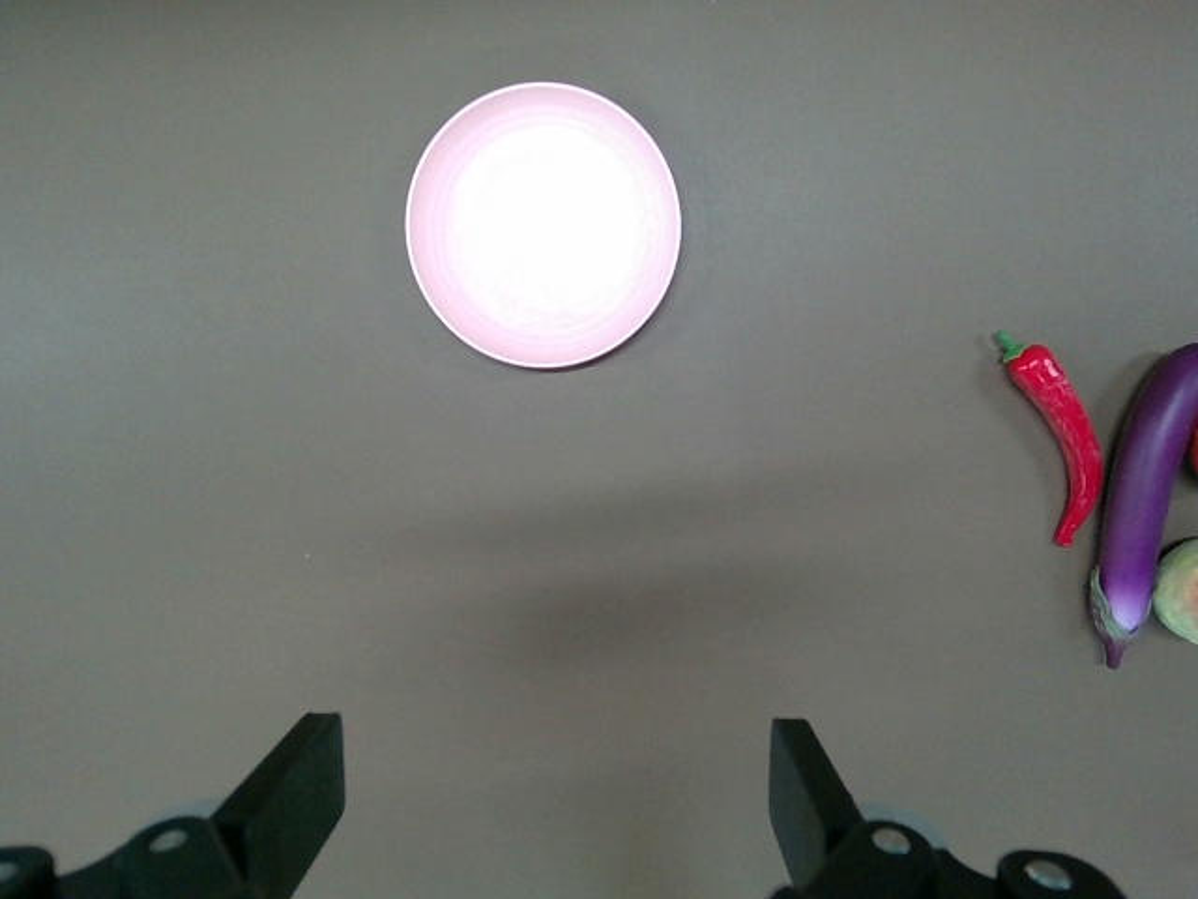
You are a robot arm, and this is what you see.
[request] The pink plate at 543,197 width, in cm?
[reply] That'd be about 19.5 centimetres.
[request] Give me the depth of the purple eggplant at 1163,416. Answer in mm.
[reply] Maybe 511 millimetres.
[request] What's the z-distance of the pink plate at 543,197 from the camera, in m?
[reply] Its depth is about 0.527 metres.
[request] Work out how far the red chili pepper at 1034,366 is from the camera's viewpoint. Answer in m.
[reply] The camera is 0.526 metres from the red chili pepper at 1034,366.
